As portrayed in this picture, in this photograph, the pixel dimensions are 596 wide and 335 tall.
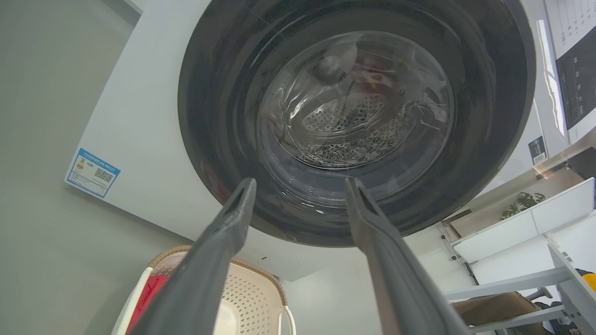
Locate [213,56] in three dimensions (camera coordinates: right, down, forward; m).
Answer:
(-0.100, -0.142, 0.263)

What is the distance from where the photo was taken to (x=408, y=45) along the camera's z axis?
26.2 centimetres

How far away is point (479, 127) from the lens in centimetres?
30.4

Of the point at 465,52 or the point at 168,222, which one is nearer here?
the point at 465,52

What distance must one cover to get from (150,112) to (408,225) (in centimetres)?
47.8

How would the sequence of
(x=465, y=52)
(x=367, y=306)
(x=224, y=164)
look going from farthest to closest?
(x=367, y=306)
(x=224, y=164)
(x=465, y=52)

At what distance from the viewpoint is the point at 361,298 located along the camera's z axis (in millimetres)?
1019

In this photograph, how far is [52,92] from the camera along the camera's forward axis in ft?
1.525

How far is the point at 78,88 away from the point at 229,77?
0.504 metres

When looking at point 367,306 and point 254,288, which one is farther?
point 367,306

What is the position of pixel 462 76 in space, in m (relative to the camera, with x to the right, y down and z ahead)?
(0.198, -0.123, 0.268)

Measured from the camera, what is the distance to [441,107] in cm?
31.3

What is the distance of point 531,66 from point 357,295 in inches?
39.58

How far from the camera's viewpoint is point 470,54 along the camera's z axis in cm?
24.7

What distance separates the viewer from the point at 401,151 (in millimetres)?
396

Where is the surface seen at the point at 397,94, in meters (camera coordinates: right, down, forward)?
(0.145, -0.124, 0.332)

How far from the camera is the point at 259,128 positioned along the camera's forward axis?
1.167 feet

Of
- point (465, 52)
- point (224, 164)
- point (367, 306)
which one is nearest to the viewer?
point (465, 52)

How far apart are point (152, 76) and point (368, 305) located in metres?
1.152

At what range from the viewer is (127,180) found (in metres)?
0.421

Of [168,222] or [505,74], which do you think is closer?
[505,74]

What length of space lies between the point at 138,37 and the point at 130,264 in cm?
40.1

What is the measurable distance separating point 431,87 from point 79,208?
62.9cm
